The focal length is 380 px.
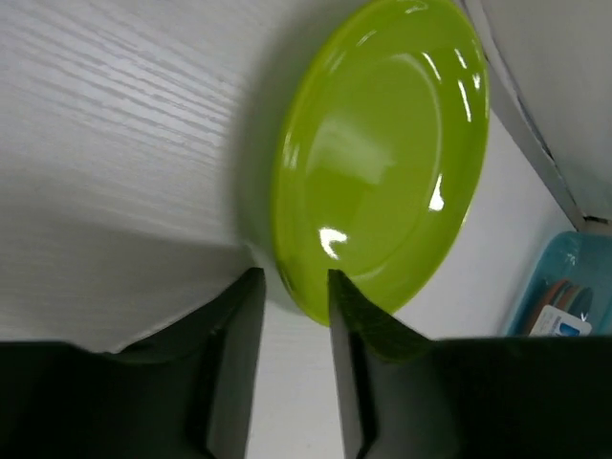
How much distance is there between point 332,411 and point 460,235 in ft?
0.488

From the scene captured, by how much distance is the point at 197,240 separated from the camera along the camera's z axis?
128 millimetres

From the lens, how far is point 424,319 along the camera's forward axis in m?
0.273

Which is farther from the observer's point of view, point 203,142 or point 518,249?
point 518,249

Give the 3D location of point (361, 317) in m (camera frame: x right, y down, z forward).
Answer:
(0.013, 0.021, 0.093)

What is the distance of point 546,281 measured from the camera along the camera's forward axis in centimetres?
42.3

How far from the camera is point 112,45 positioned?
0.094 m

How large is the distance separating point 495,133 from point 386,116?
13.0 cm

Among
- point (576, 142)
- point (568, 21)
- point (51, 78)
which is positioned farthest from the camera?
point (576, 142)

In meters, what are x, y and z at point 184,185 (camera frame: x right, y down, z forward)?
(-0.040, -0.016, 0.119)

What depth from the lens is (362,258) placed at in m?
0.188

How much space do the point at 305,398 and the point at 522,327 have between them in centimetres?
33.3

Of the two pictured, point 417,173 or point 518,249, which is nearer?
point 417,173

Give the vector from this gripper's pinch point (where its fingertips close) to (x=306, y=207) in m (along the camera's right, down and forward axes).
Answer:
(0.005, -0.027, -0.001)

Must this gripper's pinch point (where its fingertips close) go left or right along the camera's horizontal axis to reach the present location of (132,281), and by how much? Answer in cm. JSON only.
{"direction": "left", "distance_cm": 5.0}

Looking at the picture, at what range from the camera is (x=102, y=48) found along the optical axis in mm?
93

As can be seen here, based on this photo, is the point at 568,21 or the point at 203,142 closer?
the point at 203,142

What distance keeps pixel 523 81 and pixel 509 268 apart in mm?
190

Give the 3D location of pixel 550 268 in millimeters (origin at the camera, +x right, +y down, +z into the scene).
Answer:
(277, 38, 424)

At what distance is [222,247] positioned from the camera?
0.136 meters

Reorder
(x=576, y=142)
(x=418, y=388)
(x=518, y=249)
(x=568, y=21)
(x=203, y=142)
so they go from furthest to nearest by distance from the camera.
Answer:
(x=518, y=249), (x=576, y=142), (x=568, y=21), (x=203, y=142), (x=418, y=388)

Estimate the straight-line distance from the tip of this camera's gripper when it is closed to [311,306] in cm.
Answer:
2.2

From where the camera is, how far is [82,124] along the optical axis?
0.095 meters

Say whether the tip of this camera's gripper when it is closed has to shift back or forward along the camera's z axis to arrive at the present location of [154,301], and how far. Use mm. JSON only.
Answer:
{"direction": "back", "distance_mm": 25}

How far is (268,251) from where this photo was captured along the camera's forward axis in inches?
5.96

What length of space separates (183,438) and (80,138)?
0.258ft

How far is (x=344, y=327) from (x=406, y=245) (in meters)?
0.133
